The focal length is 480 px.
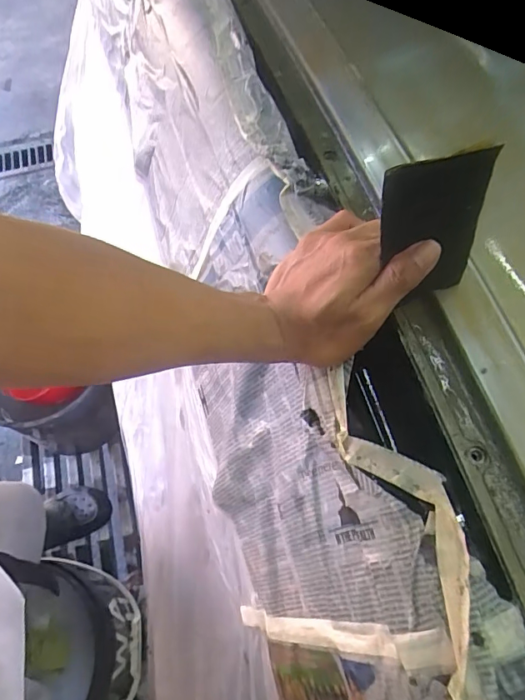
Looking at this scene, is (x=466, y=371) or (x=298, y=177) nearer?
(x=466, y=371)

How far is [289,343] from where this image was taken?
1.078ft

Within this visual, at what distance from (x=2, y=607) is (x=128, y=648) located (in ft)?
1.993

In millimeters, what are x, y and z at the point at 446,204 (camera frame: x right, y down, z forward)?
(110, -87, 285)

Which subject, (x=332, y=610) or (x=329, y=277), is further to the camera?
(x=332, y=610)

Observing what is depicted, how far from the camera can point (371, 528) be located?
314mm

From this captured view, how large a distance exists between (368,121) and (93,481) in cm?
103.6

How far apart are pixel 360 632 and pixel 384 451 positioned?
0.414 feet

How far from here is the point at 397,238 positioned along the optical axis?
0.295 metres

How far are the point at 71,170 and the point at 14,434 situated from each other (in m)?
1.167

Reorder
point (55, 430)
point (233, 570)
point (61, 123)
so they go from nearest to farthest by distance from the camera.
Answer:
point (233, 570) → point (55, 430) → point (61, 123)

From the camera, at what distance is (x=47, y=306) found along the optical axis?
0.235 metres

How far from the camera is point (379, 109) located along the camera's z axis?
0.536m

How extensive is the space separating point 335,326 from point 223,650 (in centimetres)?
43.9

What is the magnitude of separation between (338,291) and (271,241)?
5.18 inches

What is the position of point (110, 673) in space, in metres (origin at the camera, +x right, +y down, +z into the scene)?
(-0.261, 0.555, 0.817)

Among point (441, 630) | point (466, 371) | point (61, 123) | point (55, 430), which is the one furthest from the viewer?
point (61, 123)

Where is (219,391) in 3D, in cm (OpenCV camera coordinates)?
(-4.4, 4.3, 49.3)

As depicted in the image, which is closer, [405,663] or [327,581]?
[405,663]

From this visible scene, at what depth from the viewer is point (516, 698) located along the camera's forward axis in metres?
0.256

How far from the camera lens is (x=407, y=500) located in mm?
300

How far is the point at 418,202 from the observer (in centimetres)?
27.9

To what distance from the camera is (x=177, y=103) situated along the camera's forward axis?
59.9cm
